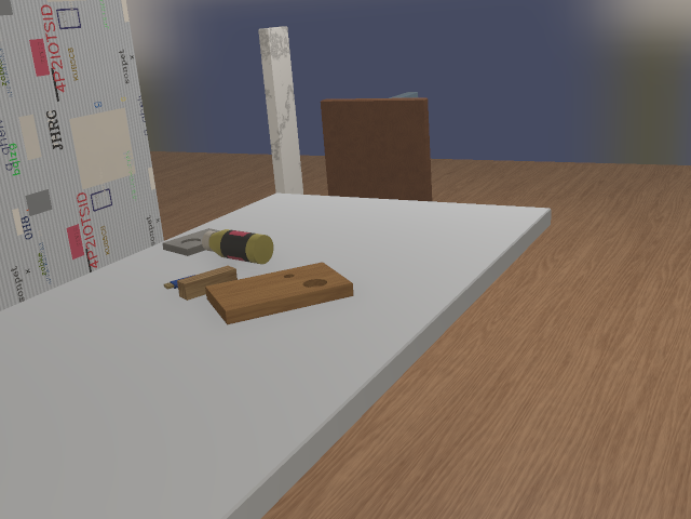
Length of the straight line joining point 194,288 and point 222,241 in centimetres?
14.3 cm.
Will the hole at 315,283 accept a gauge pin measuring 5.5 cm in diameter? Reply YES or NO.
NO.
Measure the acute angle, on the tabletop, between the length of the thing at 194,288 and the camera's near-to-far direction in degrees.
52 deg.
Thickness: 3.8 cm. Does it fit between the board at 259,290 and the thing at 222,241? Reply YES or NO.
YES.
